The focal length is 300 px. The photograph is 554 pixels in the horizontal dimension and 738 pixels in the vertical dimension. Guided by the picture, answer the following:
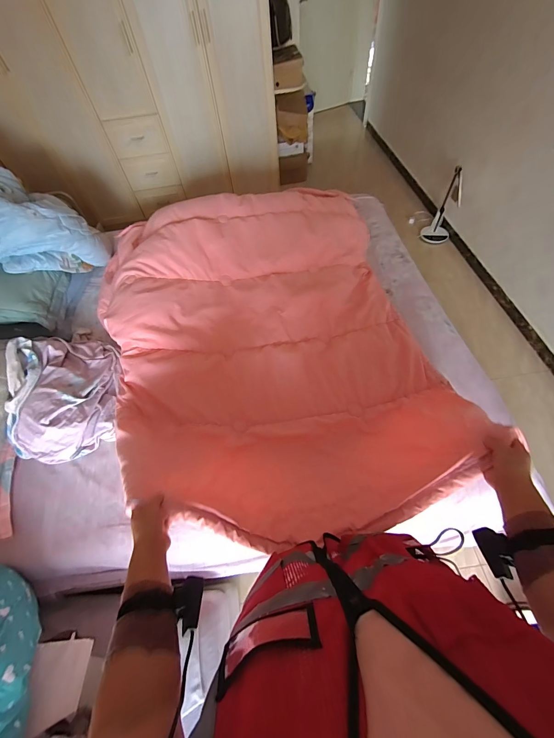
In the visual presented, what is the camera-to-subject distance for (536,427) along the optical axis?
141.2cm

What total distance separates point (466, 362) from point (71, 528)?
4.875ft

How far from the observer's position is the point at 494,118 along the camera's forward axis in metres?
1.577

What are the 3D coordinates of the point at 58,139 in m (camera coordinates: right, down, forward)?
(-1.397, -1.471, 1.888)

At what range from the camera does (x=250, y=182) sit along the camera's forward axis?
2.278 meters

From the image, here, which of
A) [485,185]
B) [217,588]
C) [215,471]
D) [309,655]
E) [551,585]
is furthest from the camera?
[485,185]

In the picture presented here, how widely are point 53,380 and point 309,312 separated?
3.252 ft

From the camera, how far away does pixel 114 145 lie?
1958 millimetres

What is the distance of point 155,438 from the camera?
901 mm

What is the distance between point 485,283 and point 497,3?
4.449ft

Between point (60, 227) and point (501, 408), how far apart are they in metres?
1.916

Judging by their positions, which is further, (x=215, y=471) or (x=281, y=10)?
(x=281, y=10)

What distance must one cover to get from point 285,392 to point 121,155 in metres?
2.091

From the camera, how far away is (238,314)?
4.100ft

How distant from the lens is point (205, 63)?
1708 millimetres

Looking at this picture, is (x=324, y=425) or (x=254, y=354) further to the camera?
(x=254, y=354)

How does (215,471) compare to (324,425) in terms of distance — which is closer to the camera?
(215,471)

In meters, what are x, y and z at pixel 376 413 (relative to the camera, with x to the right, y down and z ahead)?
(0.339, 0.151, 1.003)

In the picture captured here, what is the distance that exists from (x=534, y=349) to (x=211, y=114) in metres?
2.385

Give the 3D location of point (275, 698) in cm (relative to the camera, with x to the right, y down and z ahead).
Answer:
(-0.1, 24.8, 22.2)

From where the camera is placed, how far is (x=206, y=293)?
1.275 meters

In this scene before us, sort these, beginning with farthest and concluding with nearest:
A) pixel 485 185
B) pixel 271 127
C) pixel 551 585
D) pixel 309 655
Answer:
pixel 271 127
pixel 485 185
pixel 551 585
pixel 309 655

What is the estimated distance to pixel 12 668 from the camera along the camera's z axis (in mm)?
667
